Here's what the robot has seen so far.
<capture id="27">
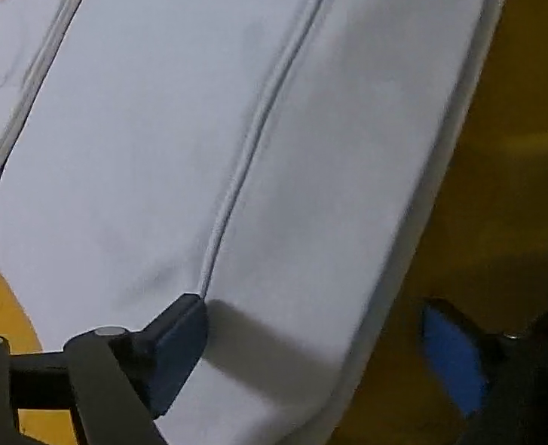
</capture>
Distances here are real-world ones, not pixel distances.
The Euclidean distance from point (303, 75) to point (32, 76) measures 28.8 centimetres.
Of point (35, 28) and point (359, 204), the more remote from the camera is point (35, 28).
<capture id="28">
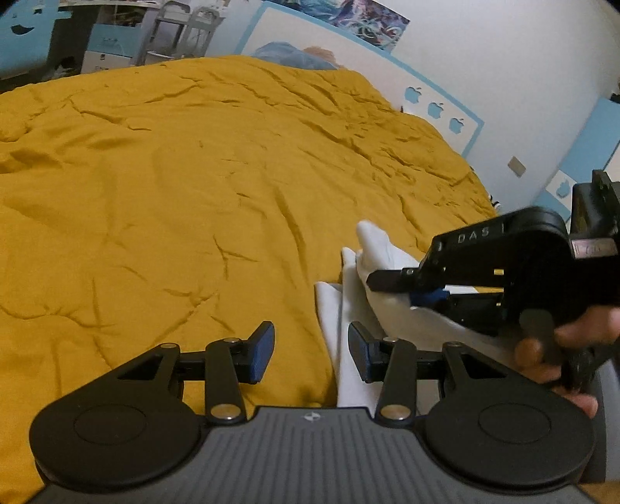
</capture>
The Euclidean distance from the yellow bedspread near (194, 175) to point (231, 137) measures 18.7 centimetres.
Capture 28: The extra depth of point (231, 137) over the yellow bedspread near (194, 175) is 14.7 centimetres.
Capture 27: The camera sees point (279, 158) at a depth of 14.5 centimetres.
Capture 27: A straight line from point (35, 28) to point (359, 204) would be 37.2 centimetres long.
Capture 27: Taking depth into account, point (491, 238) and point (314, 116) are 6.2 centimetres apart.
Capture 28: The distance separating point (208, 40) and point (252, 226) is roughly 166.1 centimetres.
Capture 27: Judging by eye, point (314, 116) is 14.3 centimetres from the camera.
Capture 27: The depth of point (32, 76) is 36.1 centimetres.
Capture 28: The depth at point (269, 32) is 129.5 centimetres.
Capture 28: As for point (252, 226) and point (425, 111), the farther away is point (425, 111).
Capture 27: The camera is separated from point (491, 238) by 15.2 centimetres.
